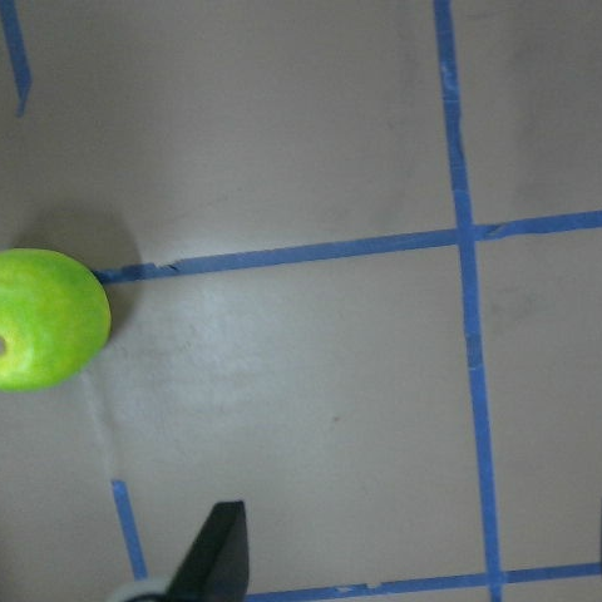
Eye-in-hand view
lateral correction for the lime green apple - left
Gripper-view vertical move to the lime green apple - up
